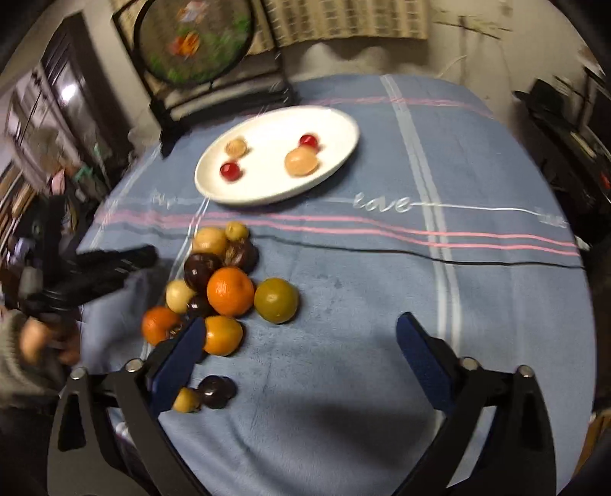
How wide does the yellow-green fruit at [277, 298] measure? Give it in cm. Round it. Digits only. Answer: 4
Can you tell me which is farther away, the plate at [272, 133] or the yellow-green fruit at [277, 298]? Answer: plate
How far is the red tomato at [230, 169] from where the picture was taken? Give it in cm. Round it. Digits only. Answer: 32
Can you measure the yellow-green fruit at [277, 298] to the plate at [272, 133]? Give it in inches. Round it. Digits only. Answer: 13
